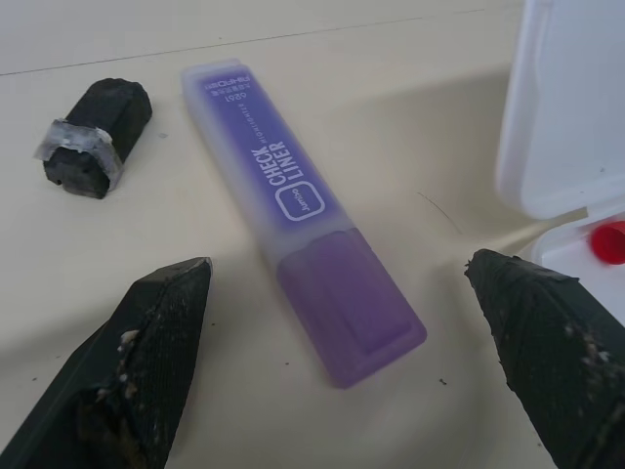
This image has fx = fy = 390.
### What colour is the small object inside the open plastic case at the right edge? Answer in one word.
Red

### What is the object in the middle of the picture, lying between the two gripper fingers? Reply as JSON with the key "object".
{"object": "highlighter"}

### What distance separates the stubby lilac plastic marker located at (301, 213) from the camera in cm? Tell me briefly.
I'd estimate 10.9 centimetres.

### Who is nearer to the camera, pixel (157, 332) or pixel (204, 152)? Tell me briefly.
Pixel (157, 332) is the nearer one.

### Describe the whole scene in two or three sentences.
A purple highlighter labelled "CHECK LINER" lies on a pale surface between two dark gripper fingers. To its upper left is a small black block with a band of silvery tape around it. At the right edge is part of an open white plastic case with something red inside.

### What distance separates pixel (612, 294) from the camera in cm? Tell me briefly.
That's 11.9 centimetres.

